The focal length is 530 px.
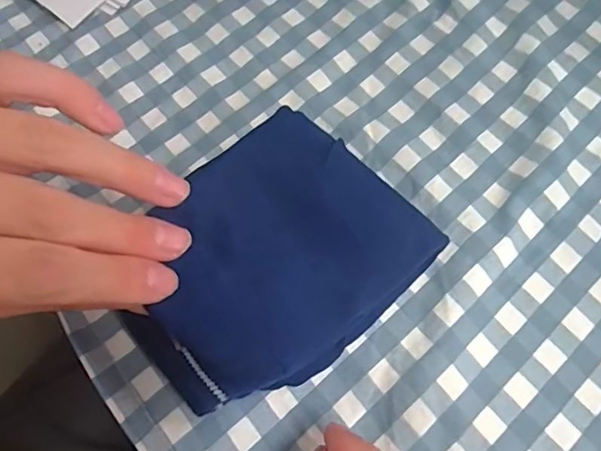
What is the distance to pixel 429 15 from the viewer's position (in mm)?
277

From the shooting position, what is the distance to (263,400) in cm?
20.5

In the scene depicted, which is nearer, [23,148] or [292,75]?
[23,148]

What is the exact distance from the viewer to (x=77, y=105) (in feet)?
0.546

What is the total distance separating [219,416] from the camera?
20.1 centimetres

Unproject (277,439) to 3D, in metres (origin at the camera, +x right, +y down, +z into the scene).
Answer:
(-0.009, 0.081, 0.200)

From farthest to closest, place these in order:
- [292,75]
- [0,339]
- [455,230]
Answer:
1. [0,339]
2. [292,75]
3. [455,230]

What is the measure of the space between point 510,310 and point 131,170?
0.157 metres

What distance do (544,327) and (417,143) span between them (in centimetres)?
9.6

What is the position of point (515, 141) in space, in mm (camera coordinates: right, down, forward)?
(100, -39, 246)

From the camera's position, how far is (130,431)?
0.664 ft

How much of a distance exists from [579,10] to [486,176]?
0.115 metres

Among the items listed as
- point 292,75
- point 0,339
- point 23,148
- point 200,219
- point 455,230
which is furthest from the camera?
point 0,339

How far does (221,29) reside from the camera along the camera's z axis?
27.8 cm

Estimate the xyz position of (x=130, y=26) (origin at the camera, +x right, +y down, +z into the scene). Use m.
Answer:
(-0.090, -0.105, 0.281)

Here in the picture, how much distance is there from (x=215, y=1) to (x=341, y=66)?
81 millimetres

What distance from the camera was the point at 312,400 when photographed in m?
0.205

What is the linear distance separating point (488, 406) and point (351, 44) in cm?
18.2

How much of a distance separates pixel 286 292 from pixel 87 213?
72mm

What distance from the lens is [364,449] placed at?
0.529 ft

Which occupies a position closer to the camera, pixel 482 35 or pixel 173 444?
pixel 173 444

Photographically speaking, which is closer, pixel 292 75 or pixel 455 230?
pixel 455 230

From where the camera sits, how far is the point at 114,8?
0.926 ft
